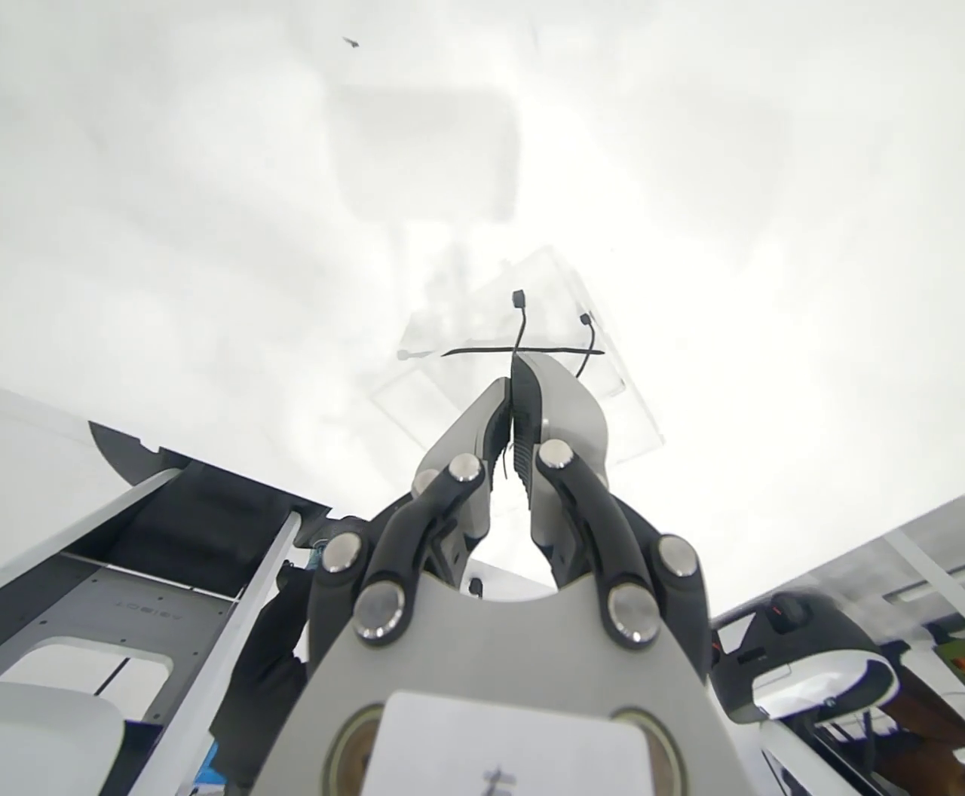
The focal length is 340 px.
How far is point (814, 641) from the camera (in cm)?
141.7
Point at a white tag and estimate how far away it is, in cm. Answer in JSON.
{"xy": [433, 745], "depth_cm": 4.6}
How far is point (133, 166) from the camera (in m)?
0.127
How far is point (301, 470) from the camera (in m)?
0.212
